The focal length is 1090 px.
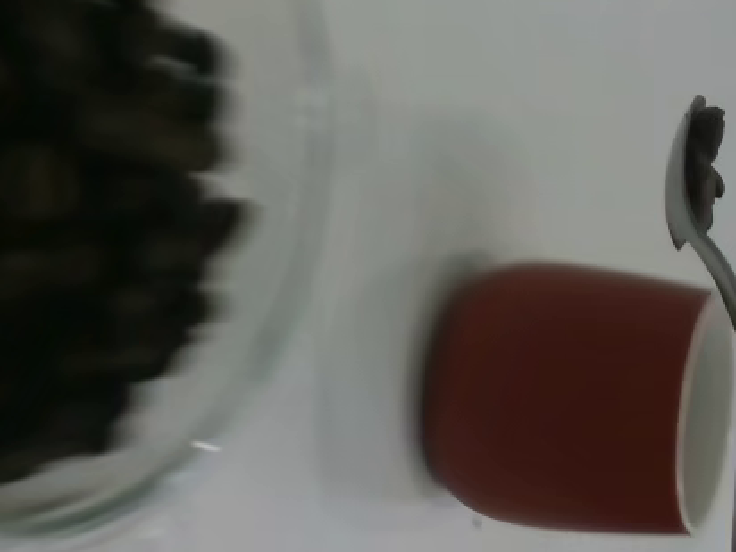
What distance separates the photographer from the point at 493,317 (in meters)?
0.352

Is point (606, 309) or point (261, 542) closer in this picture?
point (261, 542)

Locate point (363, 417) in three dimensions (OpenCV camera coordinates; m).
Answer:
(-0.001, 0.044, 0.337)

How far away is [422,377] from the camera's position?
366 mm

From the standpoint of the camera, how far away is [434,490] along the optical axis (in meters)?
0.381

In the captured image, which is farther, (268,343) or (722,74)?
(722,74)

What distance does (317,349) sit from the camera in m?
0.311

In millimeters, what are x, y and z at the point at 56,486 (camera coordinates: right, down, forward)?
(-35, 24, 124)

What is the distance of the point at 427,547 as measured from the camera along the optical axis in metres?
0.381

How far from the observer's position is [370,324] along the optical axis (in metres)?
0.336

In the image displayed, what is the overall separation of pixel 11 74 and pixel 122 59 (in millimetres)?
19

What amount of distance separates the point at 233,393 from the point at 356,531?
0.268 ft

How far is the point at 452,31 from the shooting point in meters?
0.372

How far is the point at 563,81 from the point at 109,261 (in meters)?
0.357

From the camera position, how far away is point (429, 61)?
1.179 ft

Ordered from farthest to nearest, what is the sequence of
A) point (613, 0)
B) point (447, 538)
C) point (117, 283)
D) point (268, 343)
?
point (613, 0)
point (447, 538)
point (268, 343)
point (117, 283)

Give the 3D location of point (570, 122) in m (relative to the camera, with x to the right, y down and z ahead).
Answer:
(0.088, -0.067, 0.474)

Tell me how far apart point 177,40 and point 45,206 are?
0.034 m

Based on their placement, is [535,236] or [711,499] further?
[535,236]

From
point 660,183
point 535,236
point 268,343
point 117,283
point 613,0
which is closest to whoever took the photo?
point 117,283

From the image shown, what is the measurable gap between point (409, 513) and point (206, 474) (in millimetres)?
113

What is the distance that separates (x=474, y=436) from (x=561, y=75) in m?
0.187

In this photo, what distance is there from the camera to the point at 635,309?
336 millimetres
